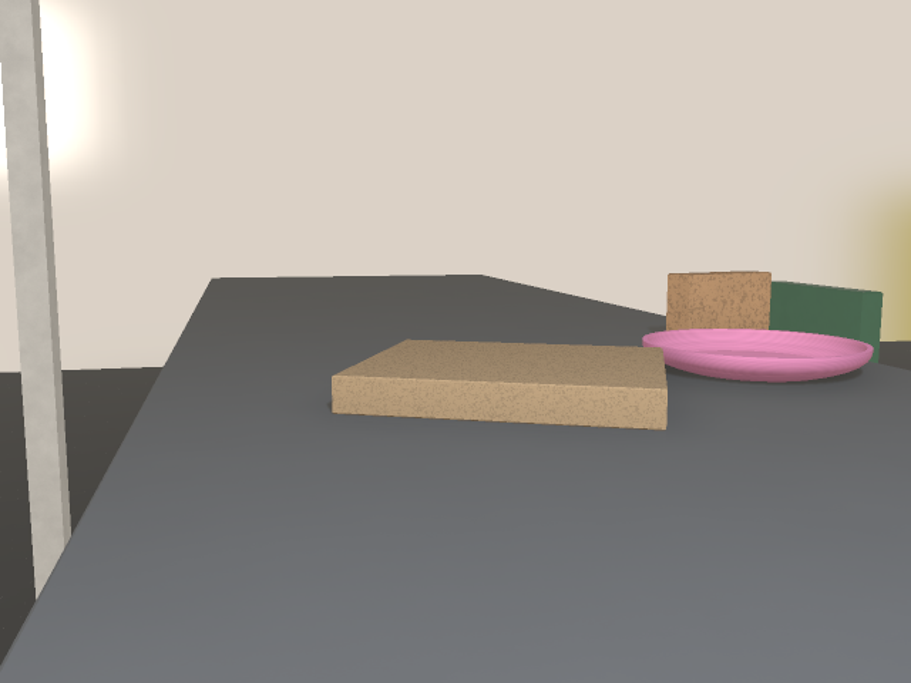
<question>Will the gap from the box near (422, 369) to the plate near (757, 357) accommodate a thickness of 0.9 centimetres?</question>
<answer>No.</answer>
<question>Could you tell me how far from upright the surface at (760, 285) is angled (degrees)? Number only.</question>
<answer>0</answer>
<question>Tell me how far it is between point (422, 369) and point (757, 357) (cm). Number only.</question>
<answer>23.1</answer>
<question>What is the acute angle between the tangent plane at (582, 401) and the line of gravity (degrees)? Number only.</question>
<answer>0</answer>
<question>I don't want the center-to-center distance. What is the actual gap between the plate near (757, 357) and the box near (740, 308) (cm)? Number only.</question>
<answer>3.3</answer>
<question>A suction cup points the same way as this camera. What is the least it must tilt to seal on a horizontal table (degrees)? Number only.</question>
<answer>82</answer>
